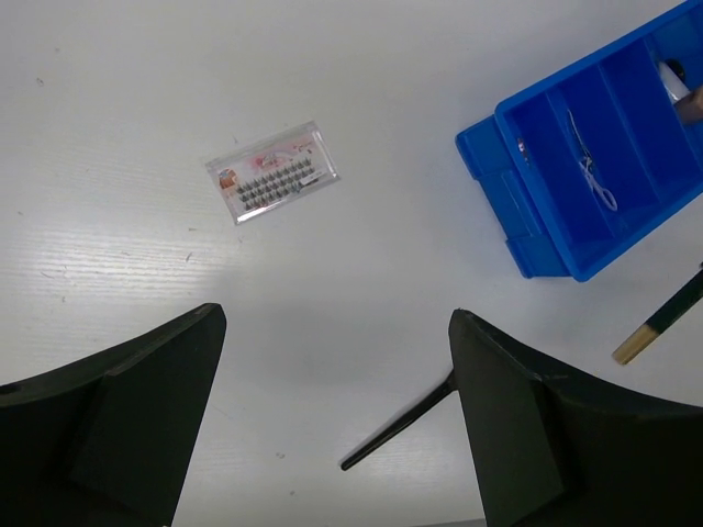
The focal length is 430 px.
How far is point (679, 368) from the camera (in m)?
0.581
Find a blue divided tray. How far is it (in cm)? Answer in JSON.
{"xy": [606, 87], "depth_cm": 47.8}
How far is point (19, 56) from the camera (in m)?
0.367
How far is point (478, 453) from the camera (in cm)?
11.7
